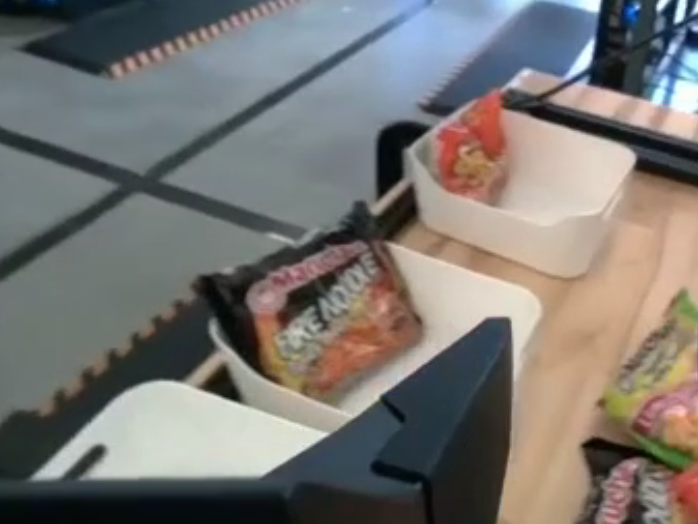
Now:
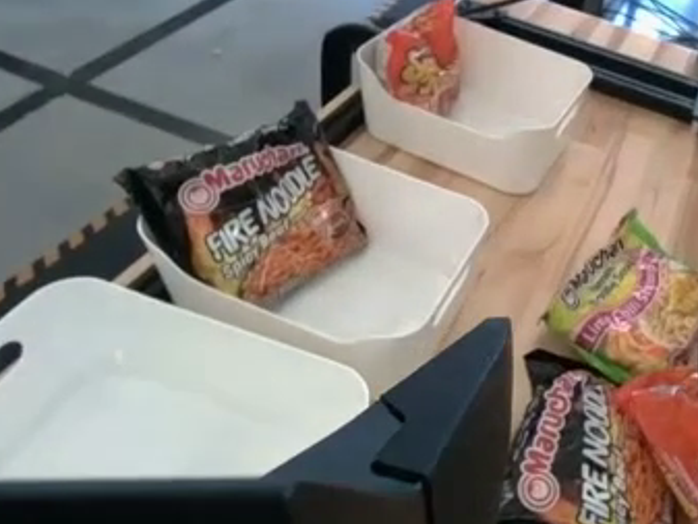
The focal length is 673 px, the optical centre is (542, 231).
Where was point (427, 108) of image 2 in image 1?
[477, 199]
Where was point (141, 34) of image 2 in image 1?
[208, 132]
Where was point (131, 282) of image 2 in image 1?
[204, 381]
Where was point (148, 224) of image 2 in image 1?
[220, 326]
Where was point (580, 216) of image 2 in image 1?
[631, 297]
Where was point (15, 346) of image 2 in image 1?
[100, 449]
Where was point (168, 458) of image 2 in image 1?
out of view
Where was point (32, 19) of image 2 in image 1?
[111, 124]
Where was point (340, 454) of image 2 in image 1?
on the gripper
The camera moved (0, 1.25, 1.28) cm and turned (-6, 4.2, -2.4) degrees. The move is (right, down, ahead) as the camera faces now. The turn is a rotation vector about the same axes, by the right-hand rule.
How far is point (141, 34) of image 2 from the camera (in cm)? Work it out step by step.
In image 1: (208, 132)
Lens distortion: small
Corrected for the turn = (208, 132) rotated by (6, -4.2, 2.4) degrees = (142, 37)
Parallax in y = 37 - 34 = 3 px, too small to triangulate
Estimated depth: about 224.3 cm
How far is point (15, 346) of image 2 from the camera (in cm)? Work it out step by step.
In image 1: (100, 449)
Lens distortion: too large to triangulate
Estimated depth: about 35.5 cm
